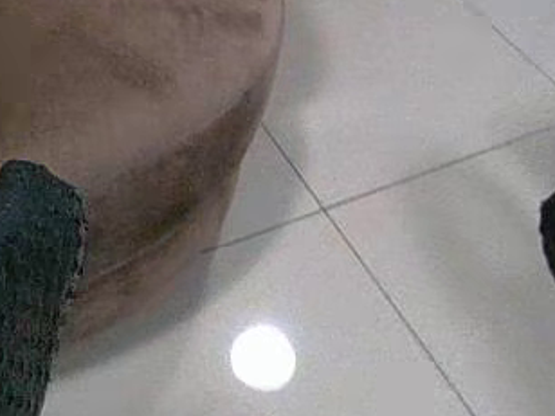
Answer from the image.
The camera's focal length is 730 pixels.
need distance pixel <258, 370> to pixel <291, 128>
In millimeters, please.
396 millimeters.

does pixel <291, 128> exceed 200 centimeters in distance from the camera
Nope.

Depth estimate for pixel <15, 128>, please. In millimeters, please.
523 millimeters.

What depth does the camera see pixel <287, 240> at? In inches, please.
38.2 inches.

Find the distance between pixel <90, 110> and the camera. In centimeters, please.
55.2 centimeters.

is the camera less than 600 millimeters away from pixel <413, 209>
Nope.

